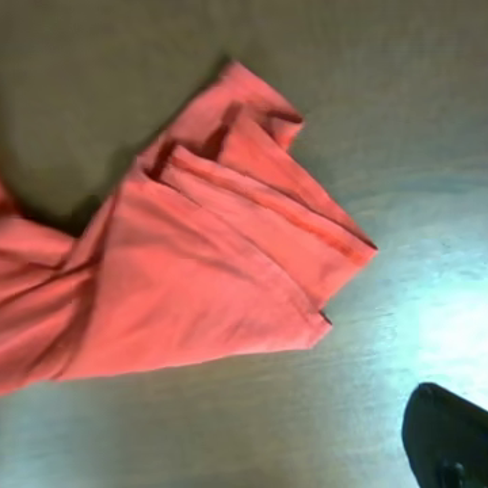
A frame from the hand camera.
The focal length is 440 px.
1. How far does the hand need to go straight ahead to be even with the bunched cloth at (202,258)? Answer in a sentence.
The approach depth from the fingertips to the bunched cloth at (202,258) is about 0.181 meters.
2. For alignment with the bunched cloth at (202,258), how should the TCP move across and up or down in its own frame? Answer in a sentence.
In the gripper's own frame, pointing the fingers straight at the bunched cloth at (202,258) calls for a shift of 0.002 meters to the right and 0.055 meters down.
